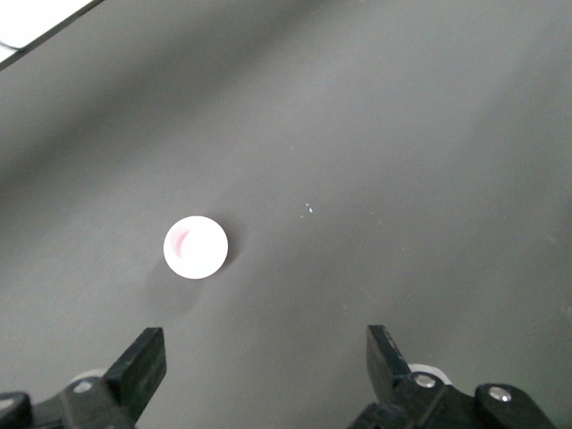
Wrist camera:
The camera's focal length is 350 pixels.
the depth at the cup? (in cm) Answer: 49.7 centimeters
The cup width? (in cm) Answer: 7.8 centimeters
